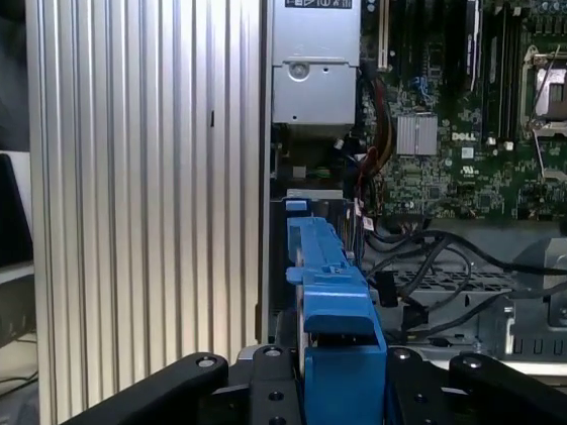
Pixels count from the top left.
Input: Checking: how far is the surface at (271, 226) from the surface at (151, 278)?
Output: Best guess: 23.3 centimetres.
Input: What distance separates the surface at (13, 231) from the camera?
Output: About 60.0 centimetres.
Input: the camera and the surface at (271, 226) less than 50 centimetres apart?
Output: yes
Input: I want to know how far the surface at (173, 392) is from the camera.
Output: 8.8 centimetres, roughly.
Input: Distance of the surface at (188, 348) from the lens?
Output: Maybe 49.2 centimetres.
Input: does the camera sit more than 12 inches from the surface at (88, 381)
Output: yes
